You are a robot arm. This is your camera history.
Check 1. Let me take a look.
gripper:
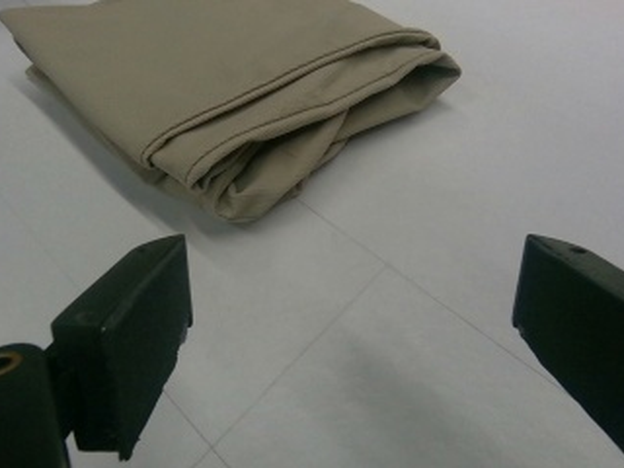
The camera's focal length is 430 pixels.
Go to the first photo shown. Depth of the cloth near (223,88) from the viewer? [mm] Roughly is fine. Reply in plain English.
180 mm.
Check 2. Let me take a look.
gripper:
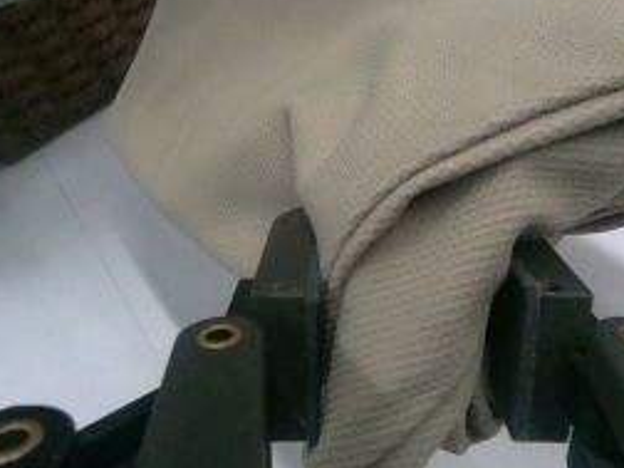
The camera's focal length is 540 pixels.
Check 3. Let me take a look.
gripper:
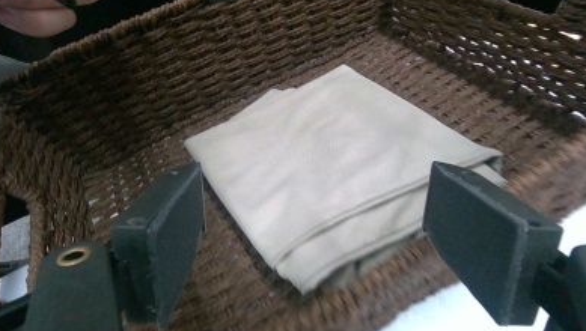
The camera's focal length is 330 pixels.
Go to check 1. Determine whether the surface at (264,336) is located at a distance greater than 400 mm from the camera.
no
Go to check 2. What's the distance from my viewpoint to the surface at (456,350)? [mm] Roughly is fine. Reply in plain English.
About 71 mm from the camera.
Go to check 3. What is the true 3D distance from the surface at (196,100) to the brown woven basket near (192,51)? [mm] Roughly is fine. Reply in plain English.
Roughly 49 mm.
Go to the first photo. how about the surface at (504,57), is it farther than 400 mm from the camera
no
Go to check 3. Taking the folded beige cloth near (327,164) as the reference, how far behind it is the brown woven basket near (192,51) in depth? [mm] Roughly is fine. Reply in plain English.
Around 50 mm deeper.
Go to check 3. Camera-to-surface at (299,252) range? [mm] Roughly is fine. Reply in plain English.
I'd say 192 mm.
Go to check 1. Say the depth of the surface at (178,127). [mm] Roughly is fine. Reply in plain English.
Maybe 166 mm.
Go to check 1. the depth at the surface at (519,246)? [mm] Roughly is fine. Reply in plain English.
Somewhere near 175 mm.
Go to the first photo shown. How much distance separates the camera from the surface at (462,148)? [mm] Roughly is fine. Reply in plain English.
Maybe 207 mm.
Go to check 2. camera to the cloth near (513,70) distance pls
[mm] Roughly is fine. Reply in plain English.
Somewhere near 74 mm.
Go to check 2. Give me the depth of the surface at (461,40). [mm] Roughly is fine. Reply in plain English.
About 81 mm from the camera.
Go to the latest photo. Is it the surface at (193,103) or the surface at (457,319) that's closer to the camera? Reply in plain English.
That would be the surface at (457,319).
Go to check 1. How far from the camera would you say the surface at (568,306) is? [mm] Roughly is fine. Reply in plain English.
The surface at (568,306) sits about 81 mm away.
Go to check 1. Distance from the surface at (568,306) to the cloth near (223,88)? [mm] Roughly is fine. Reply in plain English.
approx 152 mm
